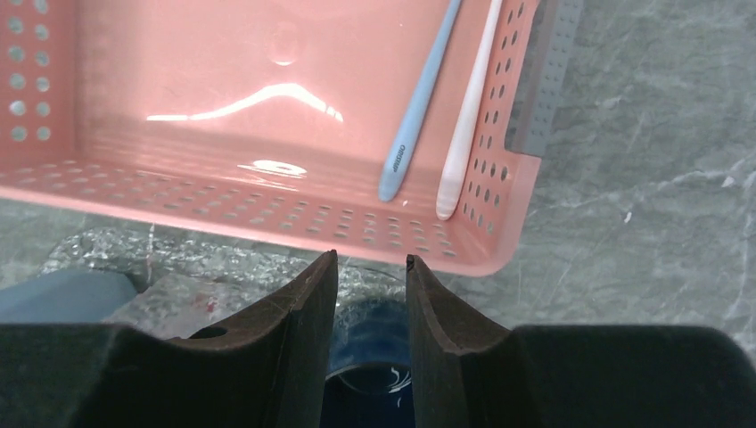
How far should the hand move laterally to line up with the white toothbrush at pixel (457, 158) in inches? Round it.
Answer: right by 2 inches
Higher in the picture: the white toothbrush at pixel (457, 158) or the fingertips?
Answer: the white toothbrush at pixel (457, 158)
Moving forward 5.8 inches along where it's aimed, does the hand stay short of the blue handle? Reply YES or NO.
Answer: NO
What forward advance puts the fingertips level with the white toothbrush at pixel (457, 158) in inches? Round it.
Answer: 4 inches
